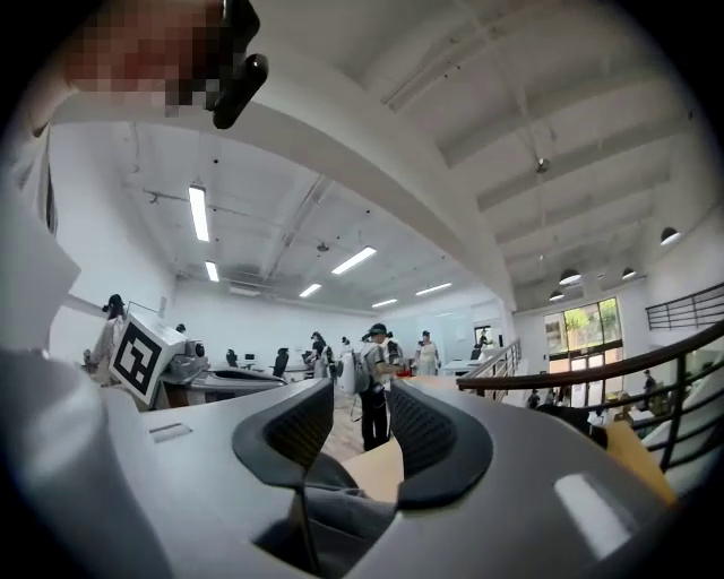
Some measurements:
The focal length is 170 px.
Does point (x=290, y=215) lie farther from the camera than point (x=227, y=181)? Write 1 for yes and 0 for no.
1
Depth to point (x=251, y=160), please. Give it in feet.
5.5
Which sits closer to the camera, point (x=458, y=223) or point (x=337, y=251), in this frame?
point (x=458, y=223)
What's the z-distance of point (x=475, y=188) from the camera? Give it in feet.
8.2
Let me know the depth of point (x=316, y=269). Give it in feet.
17.4
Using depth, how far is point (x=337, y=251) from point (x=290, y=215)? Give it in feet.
5.8
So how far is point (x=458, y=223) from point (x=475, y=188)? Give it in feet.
6.1
